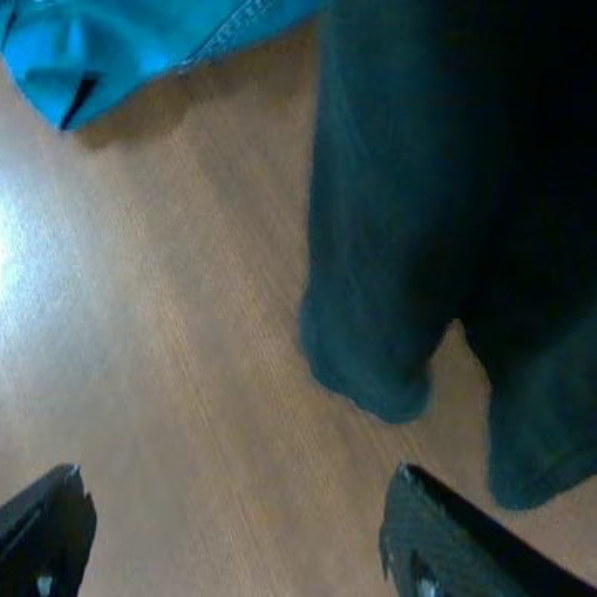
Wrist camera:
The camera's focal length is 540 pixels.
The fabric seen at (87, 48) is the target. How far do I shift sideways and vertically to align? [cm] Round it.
9cm left / 7cm up
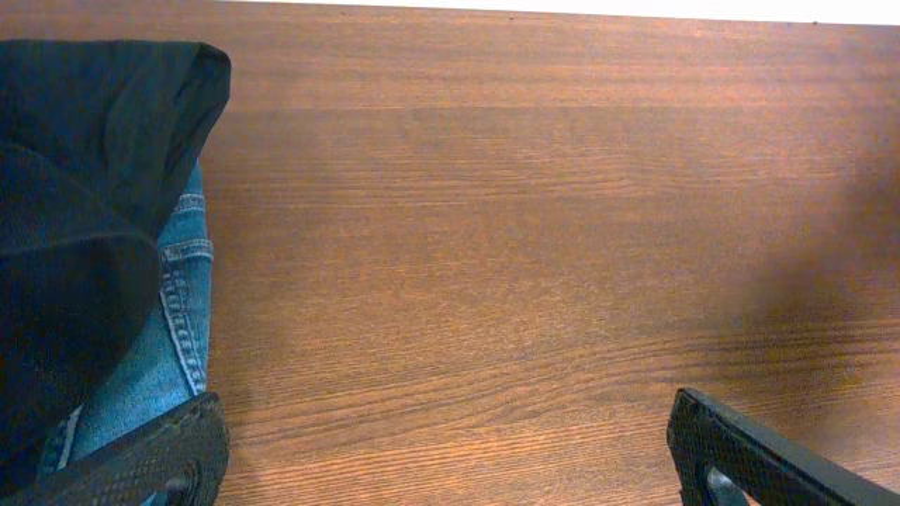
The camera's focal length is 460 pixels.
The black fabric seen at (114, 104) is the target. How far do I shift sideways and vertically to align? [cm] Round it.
20cm left / 3cm up
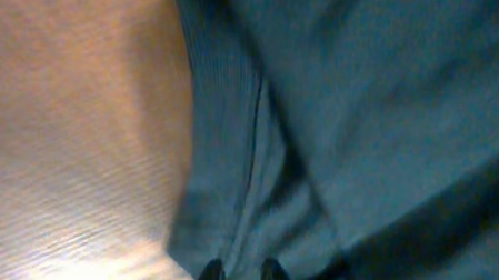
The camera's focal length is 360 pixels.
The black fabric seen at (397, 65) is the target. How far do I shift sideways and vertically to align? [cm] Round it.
5cm right / 5cm up
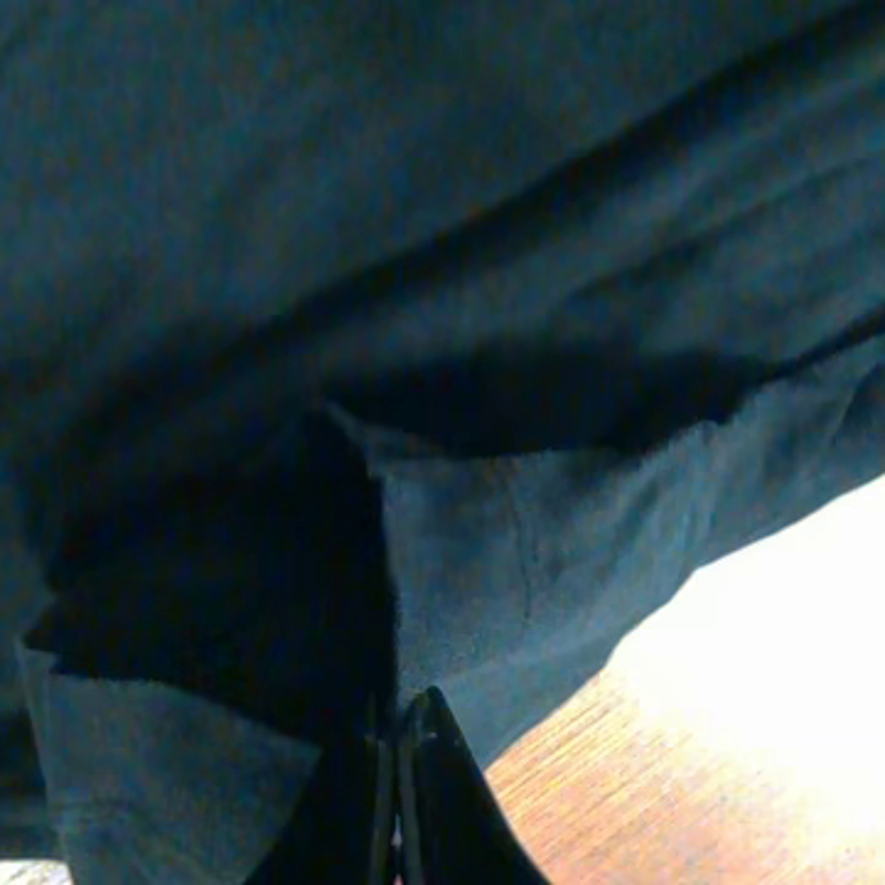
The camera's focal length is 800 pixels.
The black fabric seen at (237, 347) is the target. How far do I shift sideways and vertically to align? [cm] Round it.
3cm left / 2cm up
